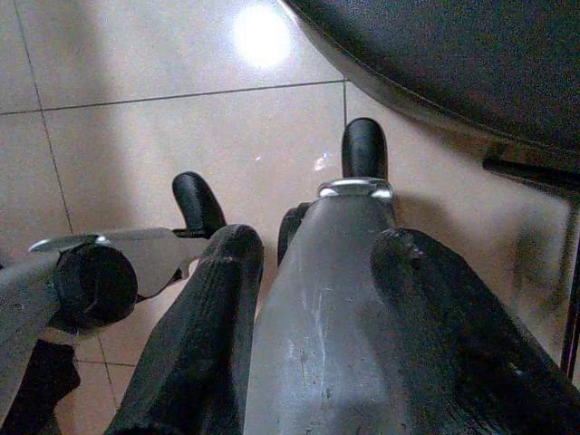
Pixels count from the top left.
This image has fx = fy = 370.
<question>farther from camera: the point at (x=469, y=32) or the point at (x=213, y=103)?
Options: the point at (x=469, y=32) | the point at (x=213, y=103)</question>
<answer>the point at (x=213, y=103)</answer>
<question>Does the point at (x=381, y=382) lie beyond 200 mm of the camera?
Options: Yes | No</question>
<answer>No</answer>
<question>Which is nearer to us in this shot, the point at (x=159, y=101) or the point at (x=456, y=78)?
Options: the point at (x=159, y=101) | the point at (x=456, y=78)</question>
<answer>the point at (x=456, y=78)</answer>
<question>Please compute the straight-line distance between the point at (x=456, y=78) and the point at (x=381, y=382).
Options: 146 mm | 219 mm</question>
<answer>146 mm</answer>
